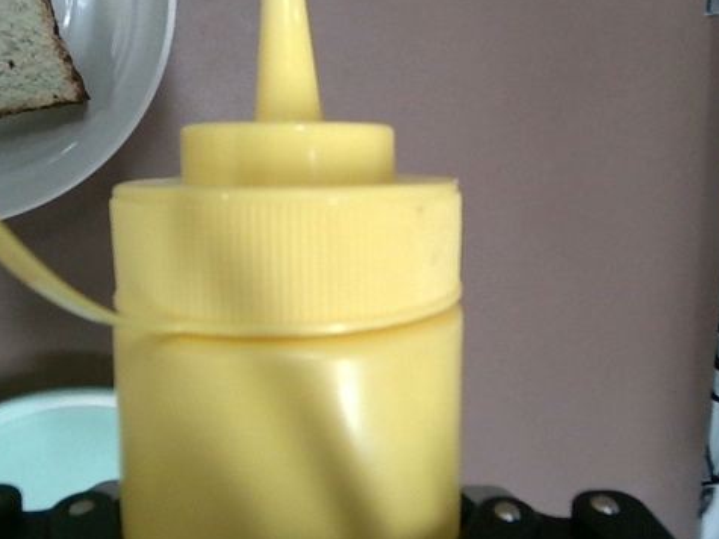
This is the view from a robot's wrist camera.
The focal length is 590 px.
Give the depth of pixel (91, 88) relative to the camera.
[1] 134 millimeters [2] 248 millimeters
[2]
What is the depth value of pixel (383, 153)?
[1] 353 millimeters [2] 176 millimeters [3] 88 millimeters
[3]
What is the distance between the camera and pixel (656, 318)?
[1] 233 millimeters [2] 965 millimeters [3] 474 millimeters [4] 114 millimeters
[3]
